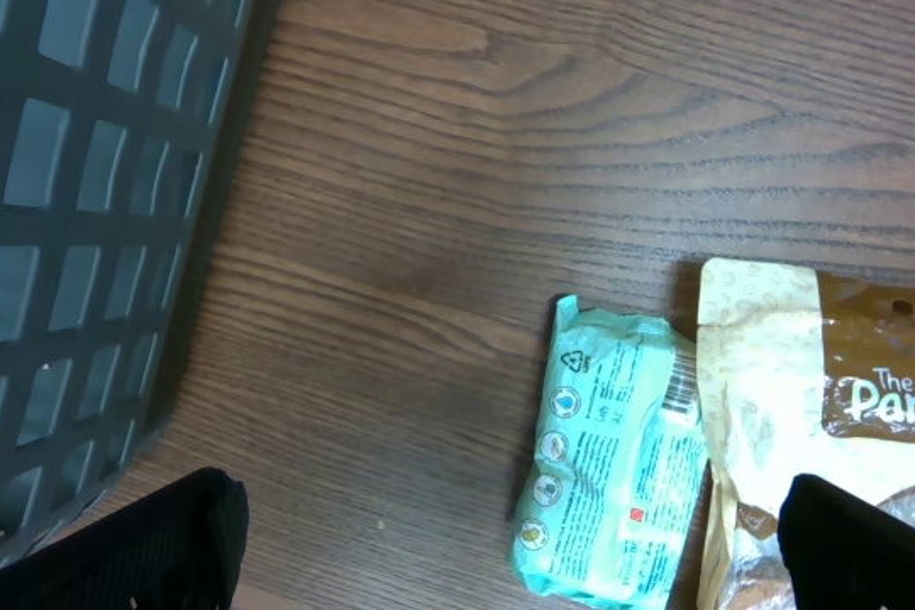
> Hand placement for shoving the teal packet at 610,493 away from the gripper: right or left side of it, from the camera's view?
Left
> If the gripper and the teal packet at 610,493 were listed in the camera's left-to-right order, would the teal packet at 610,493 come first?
No
